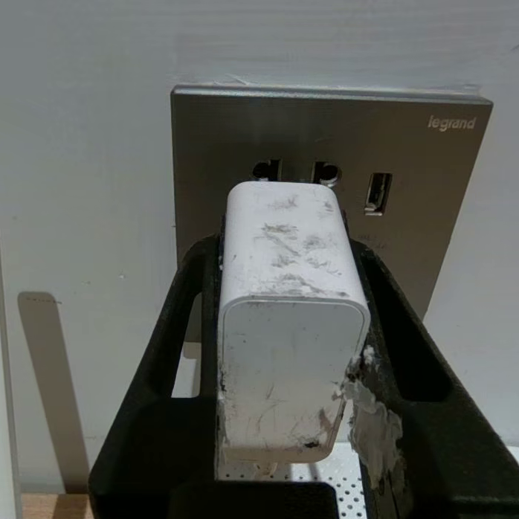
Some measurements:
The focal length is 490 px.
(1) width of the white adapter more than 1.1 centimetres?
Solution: Yes.
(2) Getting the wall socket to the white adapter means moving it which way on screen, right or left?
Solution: Left.
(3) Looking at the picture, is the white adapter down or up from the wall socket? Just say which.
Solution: Down.
